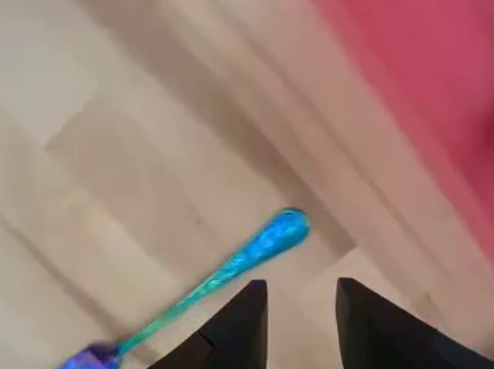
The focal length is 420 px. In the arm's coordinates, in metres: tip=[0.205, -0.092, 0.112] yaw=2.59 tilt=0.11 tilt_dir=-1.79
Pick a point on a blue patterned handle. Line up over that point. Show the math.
Blue patterned handle: pixel (283, 233)
Going straight down, the gripper lands at: (294, 201)
Error right in the image: about -0.006 m
Error up in the image: about -0.018 m
Image right, in the arm's axes = (cos(yaw), sin(yaw)) = (cos(2.59), sin(2.59)) = (-0.852, 0.524)
Image up, in the arm's axes = (-sin(yaw), cos(yaw)) = (-0.524, -0.852)
Move = error right * image right + error up * image up = -0.006 * (-0.852, 0.524) + (-0.018) * (-0.524, -0.852) = (0.015, 0.012) m
New position = tip + move = (0.205, -0.092) + (0.015, 0.012) = (0.220, -0.080) m
Distance to move = sqrt(0.015^2 + 0.012^2) = 0.019 m
Lined up already (within 0.02 m)? 0.019 < 0.02, so yes
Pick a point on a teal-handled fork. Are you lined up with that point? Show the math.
Teal-handled fork: pixel (92, 364)
Going straight down, the gripper lands at: (294, 201)
Error right in the image: about -0.119 m
Error up in the image: about -0.100 m
Image right, in the arm's axes = (cos(yaw), sin(yaw)) = (cos(2.59), sin(2.59)) = (-0.852, 0.524)
Image up, in the arm's axes = (-sin(yaw), cos(yaw)) = (-0.524, -0.852)
Move = error right * image right + error up * image up = -0.119 * (-0.852, 0.524) + (-0.100) * (-0.524, -0.852) = (0.154, 0.023) m
New position = tip + move = (0.205, -0.092) + (0.154, 0.023) = (0.359, -0.069) m
Distance to move = sqrt(0.154^2 + 0.023^2) = 0.156 m
Lined up (within 0.02 m)? 0.156 >= 0.02, so no
